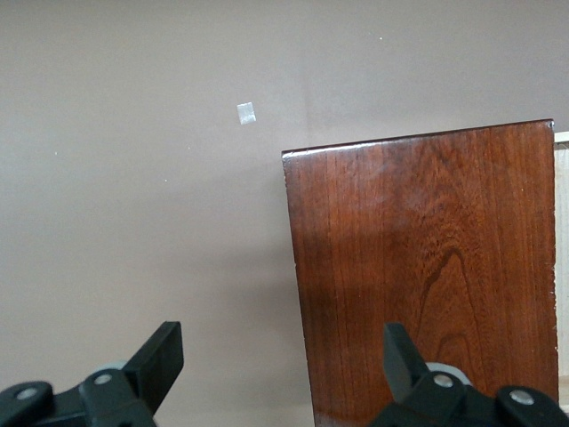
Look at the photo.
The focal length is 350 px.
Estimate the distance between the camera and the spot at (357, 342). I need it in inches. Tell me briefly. About 13.9 in from the camera.
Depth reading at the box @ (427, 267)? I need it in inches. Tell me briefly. Approximately 13.4 in.
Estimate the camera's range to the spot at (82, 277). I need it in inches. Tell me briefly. About 22.7 in.
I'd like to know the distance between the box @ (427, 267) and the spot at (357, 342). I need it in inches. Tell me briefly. 4.1 in or so.
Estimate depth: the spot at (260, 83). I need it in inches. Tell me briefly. Close to 20.6 in.
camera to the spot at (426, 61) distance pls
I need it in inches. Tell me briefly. Roughly 20.1 in from the viewpoint.
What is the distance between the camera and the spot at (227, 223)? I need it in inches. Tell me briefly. Roughly 21.8 in from the viewpoint.
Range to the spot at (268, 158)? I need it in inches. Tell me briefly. It's roughly 21.2 in from the lens.
